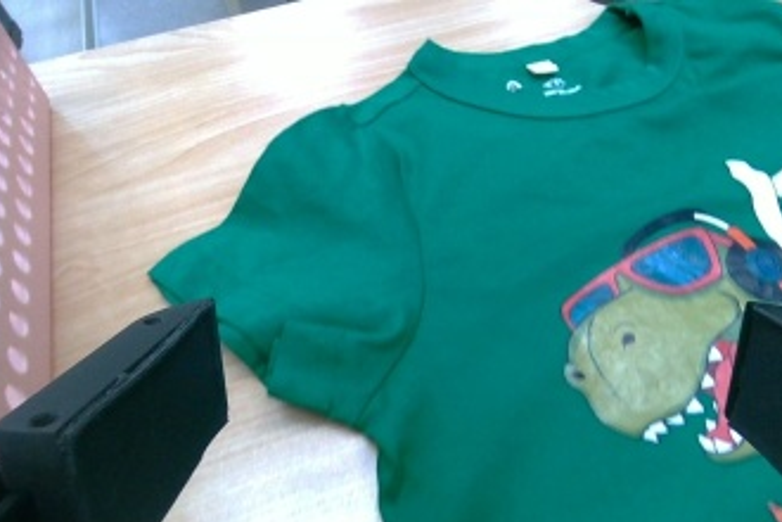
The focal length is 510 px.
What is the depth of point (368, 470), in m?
0.163
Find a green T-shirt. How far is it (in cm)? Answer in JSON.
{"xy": [503, 238], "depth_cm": 21.5}
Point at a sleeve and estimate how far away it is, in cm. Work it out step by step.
Position in the image: (304, 266)
Endpoints: (243, 360), (401, 193)
Size in pixels = √((401 − 243)² + (360 − 193)²) = 230 px
True size ≈ 9.6 cm
Depth = focal length × true size / size in pixels = 510 × 9.6 / 230 = 21.3 cm
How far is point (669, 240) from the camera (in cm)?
21.1
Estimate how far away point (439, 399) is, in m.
0.174
